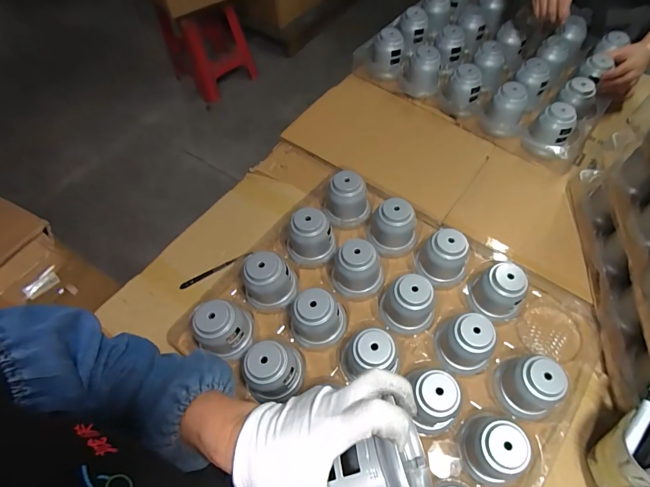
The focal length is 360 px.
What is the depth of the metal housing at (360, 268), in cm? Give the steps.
Edges: (357, 238), (357, 298)
Real size ≈ 9.9 cm
Apparent size = 298 − 238 = 60 px
Depth = focal length × real size / apparent size = 360 × 9.9 / 60 = 59.4 cm
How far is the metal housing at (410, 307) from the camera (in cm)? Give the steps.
Edges: (408, 273), (407, 334)
Real size ≈ 9.6 cm
Apparent size = √((408 − 407)² + (334 − 273)²) = 61 px
Depth = focal length × real size / apparent size = 360 × 9.6 / 61 = 56.7 cm
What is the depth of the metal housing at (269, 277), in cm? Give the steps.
Edges: (269, 250), (269, 310)
Real size ≈ 9.8 cm
Apparent size = 310 − 250 = 60 px
Depth = focal length × real size / apparent size = 360 × 9.8 / 60 = 58.8 cm
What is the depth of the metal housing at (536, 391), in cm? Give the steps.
Edges: (496, 386), (568, 386)
Real size ≈ 10.4 cm
Apparent size = 568 − 496 = 72 px
Depth = focal length × real size / apparent size = 360 × 10.4 / 72 = 52.0 cm
